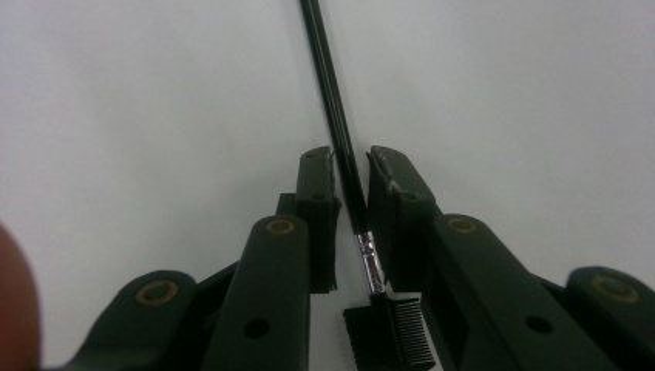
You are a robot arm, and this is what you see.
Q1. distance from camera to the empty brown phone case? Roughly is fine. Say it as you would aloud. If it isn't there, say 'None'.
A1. None

